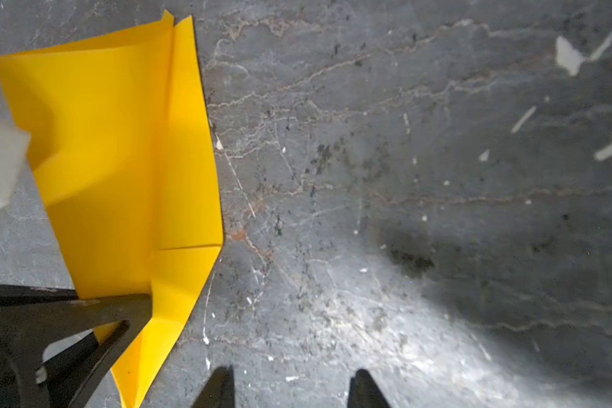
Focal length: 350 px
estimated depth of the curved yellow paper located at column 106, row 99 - 14.8 cm
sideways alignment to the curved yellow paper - 7.6 cm left
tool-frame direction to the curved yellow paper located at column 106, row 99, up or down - up
